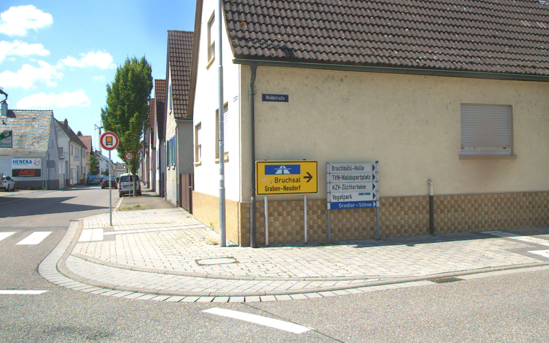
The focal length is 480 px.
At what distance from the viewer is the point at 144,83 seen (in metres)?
35.1

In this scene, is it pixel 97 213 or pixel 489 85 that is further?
pixel 97 213

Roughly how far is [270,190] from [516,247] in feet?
16.7

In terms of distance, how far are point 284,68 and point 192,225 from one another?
648 cm

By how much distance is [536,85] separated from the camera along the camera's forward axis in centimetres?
1258

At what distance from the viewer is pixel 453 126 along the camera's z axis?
11.7 m

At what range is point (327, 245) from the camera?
10.2 metres

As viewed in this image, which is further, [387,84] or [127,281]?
[387,84]

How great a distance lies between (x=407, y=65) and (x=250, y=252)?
18.0 feet

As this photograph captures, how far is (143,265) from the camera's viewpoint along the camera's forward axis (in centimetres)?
849

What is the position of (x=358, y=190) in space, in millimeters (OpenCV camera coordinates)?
(1907, 420, 10807)

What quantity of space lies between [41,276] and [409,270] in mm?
6110

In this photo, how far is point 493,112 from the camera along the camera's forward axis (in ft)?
40.3

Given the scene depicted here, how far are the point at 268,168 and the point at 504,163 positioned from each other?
6457mm

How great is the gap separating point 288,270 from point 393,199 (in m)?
4.28

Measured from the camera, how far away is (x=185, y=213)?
19433mm

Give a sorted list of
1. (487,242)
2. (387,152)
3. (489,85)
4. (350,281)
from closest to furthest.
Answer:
(350,281) → (487,242) → (387,152) → (489,85)

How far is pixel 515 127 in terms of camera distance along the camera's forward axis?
1234 centimetres

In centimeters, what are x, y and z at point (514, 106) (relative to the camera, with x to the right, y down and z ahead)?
(628, -162, 1238)

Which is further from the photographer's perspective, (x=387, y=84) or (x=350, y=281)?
(x=387, y=84)

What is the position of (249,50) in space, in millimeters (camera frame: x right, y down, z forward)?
(-530, -2420, 9996)

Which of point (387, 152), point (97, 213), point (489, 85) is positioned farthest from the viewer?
point (97, 213)

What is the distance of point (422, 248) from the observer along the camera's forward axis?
972cm
